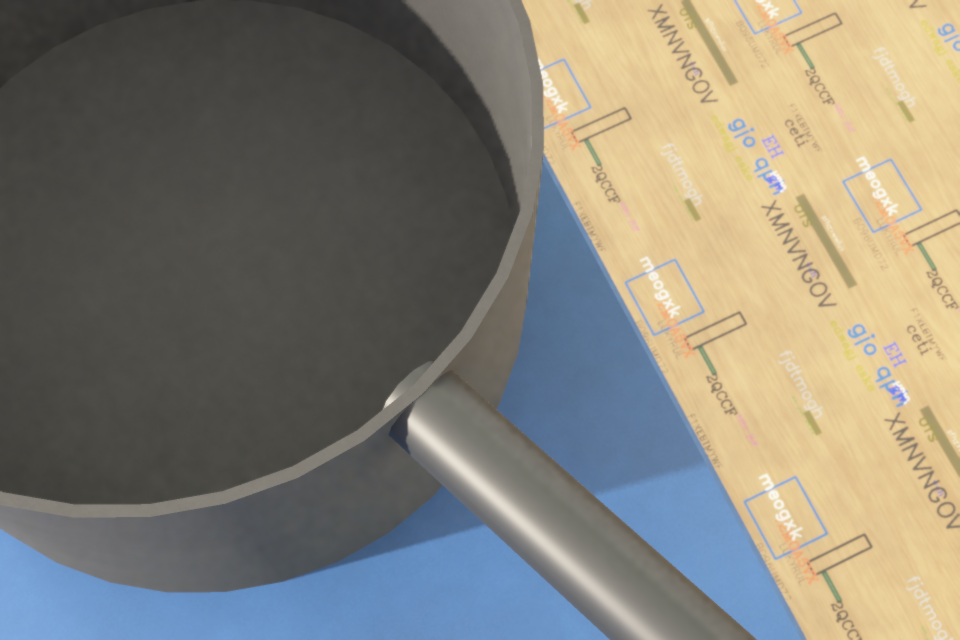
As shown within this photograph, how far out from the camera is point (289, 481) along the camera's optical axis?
405mm

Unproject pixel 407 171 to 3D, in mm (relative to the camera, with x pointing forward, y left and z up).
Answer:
(550, 23, 46)

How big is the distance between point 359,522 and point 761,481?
726mm

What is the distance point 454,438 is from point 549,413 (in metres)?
0.13

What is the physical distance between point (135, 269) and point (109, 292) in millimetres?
11

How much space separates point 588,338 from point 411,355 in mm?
54

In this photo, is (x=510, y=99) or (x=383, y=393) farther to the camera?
(x=383, y=393)

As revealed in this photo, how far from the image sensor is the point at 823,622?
3.749 feet

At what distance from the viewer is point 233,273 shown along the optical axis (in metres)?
0.54

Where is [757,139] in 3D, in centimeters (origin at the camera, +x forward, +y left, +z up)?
(125.2, -19.6, 12.8)

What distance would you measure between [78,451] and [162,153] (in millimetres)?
98

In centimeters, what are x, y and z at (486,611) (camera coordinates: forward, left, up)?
(51.0, -0.2, -8.4)

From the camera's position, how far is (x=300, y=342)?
53.2cm

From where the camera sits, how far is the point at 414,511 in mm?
519

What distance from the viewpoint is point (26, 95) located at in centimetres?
56.0

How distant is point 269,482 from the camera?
1.328 feet

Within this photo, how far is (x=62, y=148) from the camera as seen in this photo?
0.55 m

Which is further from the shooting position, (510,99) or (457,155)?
(457,155)

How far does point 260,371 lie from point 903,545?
72.8 cm

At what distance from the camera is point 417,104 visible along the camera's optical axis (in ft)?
1.83

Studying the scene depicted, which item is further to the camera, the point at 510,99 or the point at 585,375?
the point at 585,375
